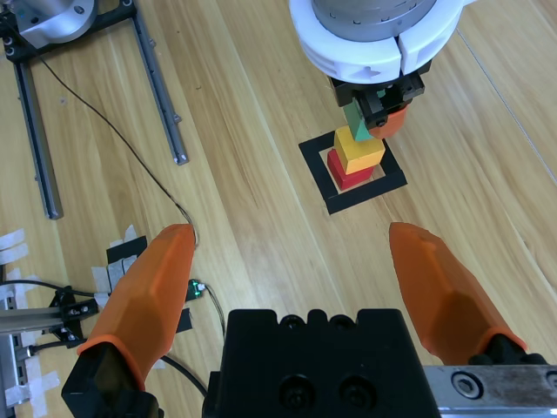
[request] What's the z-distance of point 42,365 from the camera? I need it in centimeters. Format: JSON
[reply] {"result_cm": 41.9}
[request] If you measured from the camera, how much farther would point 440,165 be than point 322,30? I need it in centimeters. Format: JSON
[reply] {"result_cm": 23.6}
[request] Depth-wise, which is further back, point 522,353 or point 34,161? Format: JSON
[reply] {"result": "point 34,161"}
